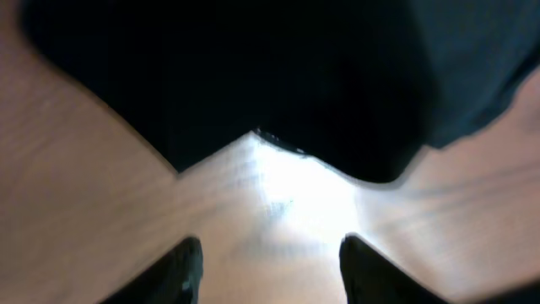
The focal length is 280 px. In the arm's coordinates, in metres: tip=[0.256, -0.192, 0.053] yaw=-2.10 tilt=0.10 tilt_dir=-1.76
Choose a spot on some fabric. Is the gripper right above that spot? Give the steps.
Fabric: pixel (366, 79)
Going straight down, the gripper lands at: (259, 166)
Error right in the picture ≈ 0.052 m
Error up in the picture ≈ 0.048 m
Picture right, in the arm's axes = (cos(yaw), sin(yaw)) = (cos(-2.10), sin(-2.10)) = (-0.505, -0.863)
Picture up, in the arm's axes = (-sin(yaw), cos(yaw)) = (0.863, -0.505)
Move = error right × picture right + error up × picture up = 0.052 × (-0.505, -0.863) + 0.048 × (0.863, -0.505) = (0.015, -0.069) m
Target = tip + move = (0.256, -0.192) + (0.015, -0.069) = (0.271, -0.261) m
Length of the move = √(0.015² + (-0.069)²) = 0.071 m
Lined up (within 0.02 m)? 0.071 ≥ 0.02, so no
